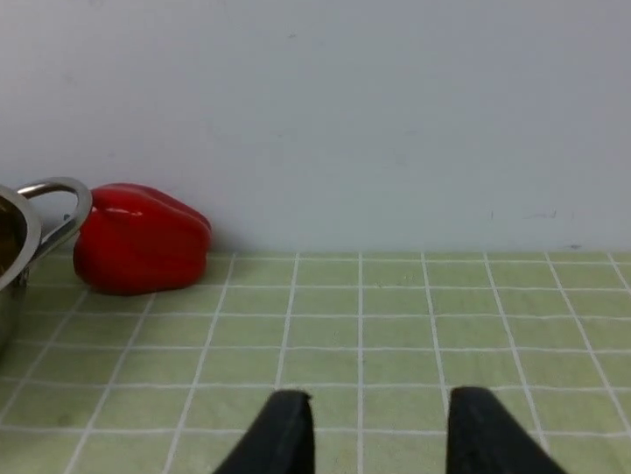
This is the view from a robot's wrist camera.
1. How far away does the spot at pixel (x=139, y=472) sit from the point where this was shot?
~40.0 centimetres
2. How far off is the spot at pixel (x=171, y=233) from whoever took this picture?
~54.6 centimetres
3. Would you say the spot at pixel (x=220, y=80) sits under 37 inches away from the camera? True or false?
true
